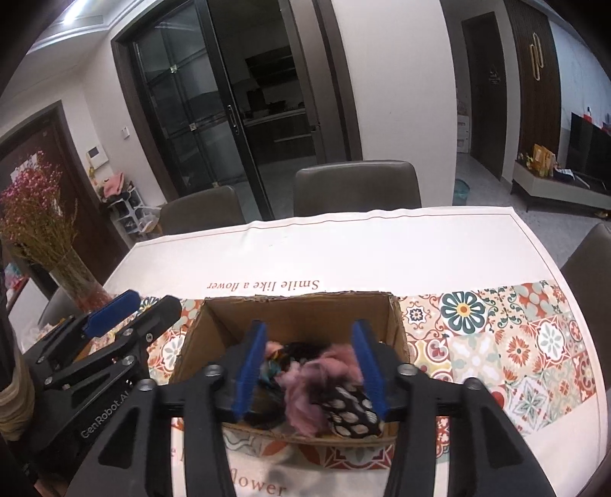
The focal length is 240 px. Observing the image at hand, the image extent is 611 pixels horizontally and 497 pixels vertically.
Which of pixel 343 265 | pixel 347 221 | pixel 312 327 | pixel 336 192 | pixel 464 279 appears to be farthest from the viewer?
pixel 336 192

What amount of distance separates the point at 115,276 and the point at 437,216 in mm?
1154

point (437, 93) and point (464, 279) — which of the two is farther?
point (437, 93)

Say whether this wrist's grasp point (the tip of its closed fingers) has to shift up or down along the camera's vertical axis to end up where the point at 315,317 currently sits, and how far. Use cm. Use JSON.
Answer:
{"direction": "down", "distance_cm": 2.8}

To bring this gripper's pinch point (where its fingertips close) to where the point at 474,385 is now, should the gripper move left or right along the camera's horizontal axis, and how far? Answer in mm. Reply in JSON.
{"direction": "right", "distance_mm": 63}

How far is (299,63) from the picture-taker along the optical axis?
3.630 ft

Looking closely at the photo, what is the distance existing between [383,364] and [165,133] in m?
2.040

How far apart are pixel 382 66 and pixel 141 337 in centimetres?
140.2

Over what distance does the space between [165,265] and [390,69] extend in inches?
54.30

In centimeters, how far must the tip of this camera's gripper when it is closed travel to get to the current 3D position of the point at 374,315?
15.4

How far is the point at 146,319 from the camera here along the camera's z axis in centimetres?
11.3

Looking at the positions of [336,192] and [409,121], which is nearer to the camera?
[336,192]

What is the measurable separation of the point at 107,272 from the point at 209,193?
6.053 ft

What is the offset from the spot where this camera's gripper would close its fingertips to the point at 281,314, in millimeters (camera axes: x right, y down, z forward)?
(-35, 24, 150)

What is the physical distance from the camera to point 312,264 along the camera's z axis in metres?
0.519

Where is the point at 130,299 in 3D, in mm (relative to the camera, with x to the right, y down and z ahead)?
(-147, 29, 151)

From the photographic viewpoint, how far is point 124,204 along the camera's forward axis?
4.960 ft

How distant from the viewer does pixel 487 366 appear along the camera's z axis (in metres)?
0.264

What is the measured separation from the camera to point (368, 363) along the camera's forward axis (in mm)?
95

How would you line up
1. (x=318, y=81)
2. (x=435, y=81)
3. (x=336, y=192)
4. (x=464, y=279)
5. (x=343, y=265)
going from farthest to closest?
(x=318, y=81) > (x=435, y=81) > (x=336, y=192) > (x=343, y=265) > (x=464, y=279)

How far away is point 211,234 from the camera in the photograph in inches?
28.71

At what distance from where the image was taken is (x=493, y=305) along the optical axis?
0.334m

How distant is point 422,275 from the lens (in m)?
0.429

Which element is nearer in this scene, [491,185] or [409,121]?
[409,121]

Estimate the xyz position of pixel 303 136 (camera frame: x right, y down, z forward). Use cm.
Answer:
(-8.7, -180.9, 302.2)

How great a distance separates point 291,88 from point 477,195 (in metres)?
2.917

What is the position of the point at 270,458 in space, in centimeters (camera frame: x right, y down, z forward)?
(-5.4, 27.3, 24.4)
